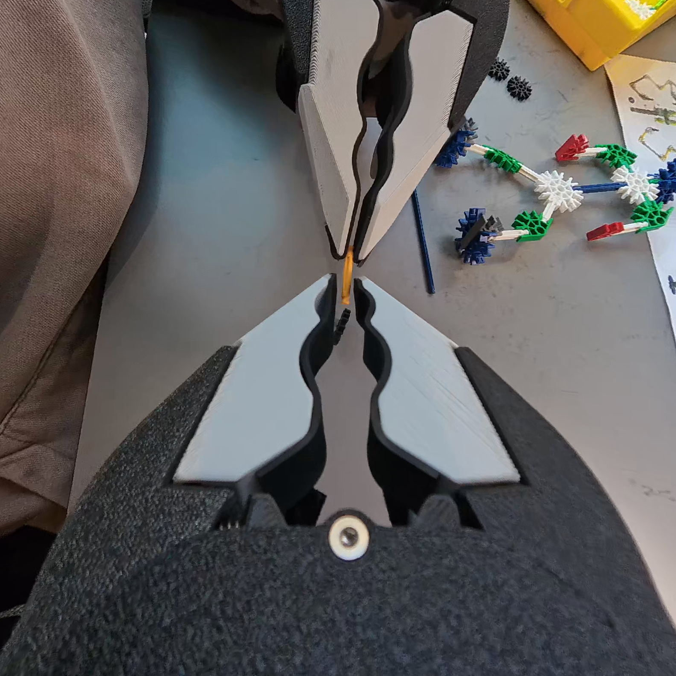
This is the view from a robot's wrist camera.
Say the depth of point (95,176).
About 17 centimeters.

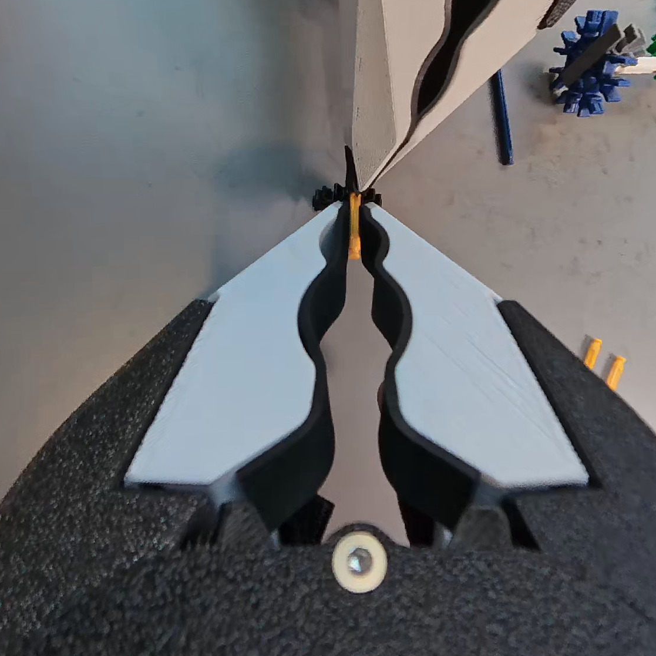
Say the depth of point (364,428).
About 17 centimeters.

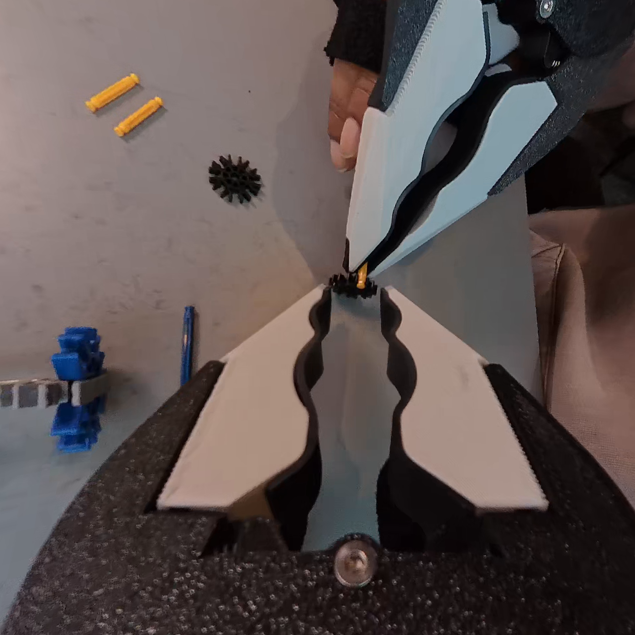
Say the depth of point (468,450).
About 7 centimeters.

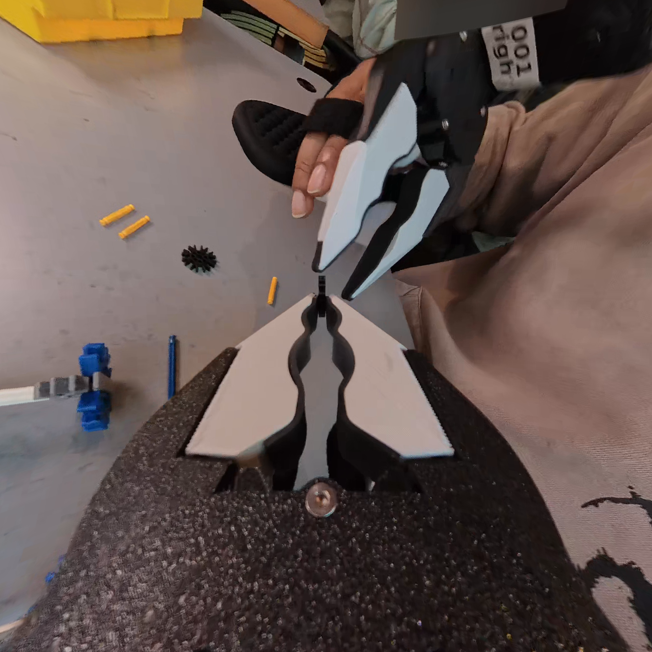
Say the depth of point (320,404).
About 19 centimeters.

